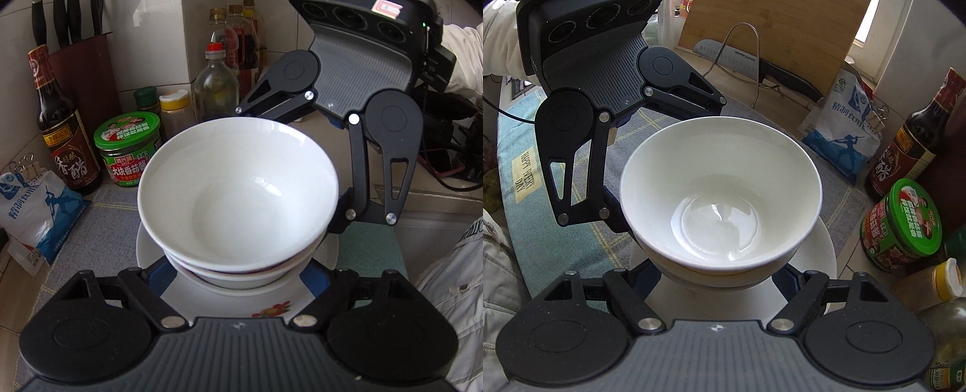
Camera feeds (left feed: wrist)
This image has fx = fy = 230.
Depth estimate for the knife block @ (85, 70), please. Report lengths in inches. Estimated at 9.4 inches.
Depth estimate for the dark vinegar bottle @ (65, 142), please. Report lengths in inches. Estimated at 9.2 inches.
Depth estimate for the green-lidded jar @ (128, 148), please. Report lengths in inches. Estimated at 10.5 inches.
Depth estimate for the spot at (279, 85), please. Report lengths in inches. Estimated at 6.3 inches.
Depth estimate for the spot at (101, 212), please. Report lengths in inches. Estimated at 10.8 inches.
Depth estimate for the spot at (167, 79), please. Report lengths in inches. Estimated at 13.2 inches.
